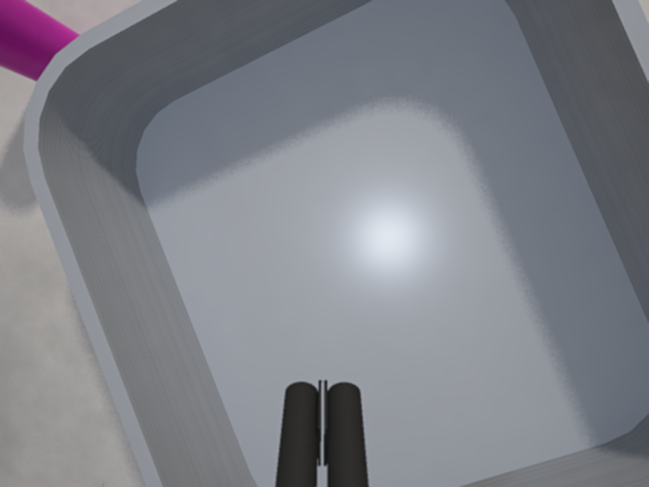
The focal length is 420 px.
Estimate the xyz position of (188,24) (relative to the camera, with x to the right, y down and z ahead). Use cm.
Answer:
(-6.1, -9.7, 18.7)

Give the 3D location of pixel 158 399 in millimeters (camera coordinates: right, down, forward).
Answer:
(-77, 73, 196)

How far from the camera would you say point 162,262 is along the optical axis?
24.5 cm

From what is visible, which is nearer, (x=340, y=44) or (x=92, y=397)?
(x=340, y=44)

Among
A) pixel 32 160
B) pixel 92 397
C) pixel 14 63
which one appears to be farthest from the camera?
pixel 92 397

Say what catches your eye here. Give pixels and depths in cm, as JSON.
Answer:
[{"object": "bin", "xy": [361, 231], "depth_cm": 23.1}, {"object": "cylinder", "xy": [29, 38], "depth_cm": 20.7}]

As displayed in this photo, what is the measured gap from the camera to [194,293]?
0.813 ft

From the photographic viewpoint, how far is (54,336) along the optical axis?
0.267 meters

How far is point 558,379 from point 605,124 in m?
0.127

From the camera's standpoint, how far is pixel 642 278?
198mm

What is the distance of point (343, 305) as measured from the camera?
0.234 metres

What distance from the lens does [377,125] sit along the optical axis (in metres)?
0.228

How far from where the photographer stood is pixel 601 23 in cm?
15.4

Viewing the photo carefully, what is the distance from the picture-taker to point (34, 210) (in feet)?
0.877

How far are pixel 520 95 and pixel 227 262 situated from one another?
0.182 meters

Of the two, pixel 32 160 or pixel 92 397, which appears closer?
pixel 32 160

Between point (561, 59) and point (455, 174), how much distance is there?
0.068 meters

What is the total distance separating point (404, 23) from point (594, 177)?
0.408 ft
